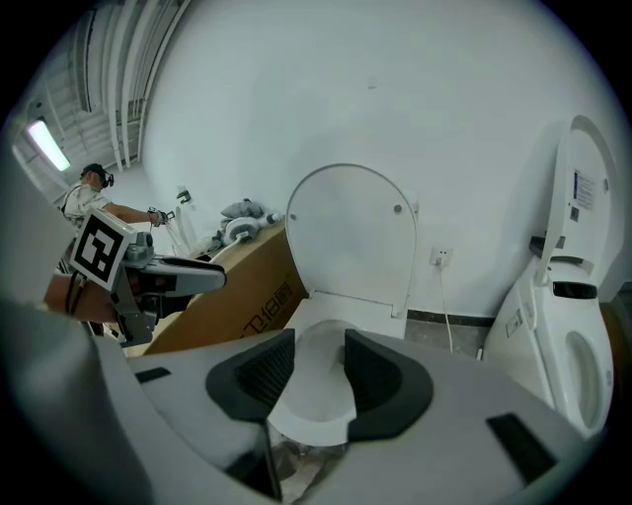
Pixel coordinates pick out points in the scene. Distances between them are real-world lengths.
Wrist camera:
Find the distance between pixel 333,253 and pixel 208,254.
55.9cm.
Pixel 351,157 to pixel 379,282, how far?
42.0cm.
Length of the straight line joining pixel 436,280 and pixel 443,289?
6.6cm.
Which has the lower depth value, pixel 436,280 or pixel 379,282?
Pixel 379,282.
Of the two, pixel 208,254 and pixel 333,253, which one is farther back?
Pixel 208,254.
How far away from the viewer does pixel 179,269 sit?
13.4cm.
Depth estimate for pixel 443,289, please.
54.2cm.
